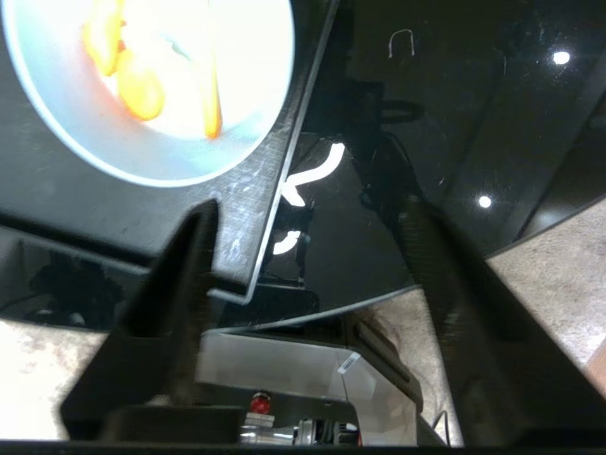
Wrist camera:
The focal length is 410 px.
Query: Work out how far the spot at pixel (412, 52) is from the camera's viewpoint. Measure in cm.
Result: 21.2
Query: Work out how far the spot at pixel (568, 20) is from the camera's viewpoint. Measure in cm.
Result: 20.5
Query: Work out how far the spot at pixel (262, 303) is from the camera's viewpoint. Measure in cm.
Result: 27.6
Query: Work out how far the spot at pixel (558, 75) is from the camera's viewpoint. Measure in cm.
Result: 21.4
Query: Work out how far the spot at pixel (104, 48) is from the camera's viewpoint. Measure in cm.
Result: 19.3
Query: Work out how far the spot at pixel (337, 136) is from the camera's viewpoint. Measure in cm.
Result: 23.1
Query: please estimate depth for the spot at pixel (503, 115)
Measure in cm.
Result: 22.3
